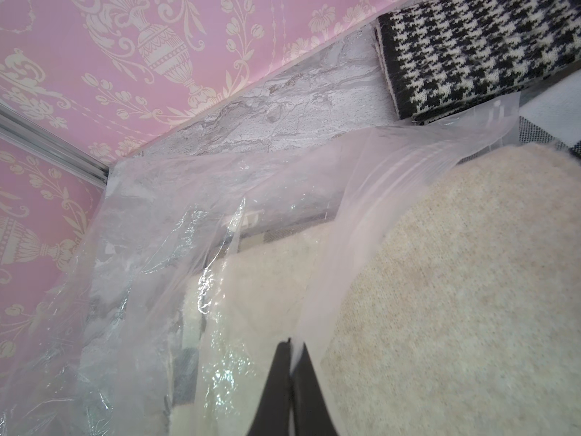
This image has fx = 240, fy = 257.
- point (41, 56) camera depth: 0.40 metres
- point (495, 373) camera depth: 0.15 metres
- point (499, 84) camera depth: 0.28 metres
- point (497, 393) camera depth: 0.14 metres
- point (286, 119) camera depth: 0.42 metres
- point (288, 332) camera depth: 0.20 metres
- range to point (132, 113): 0.51 metres
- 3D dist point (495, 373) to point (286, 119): 0.39 metres
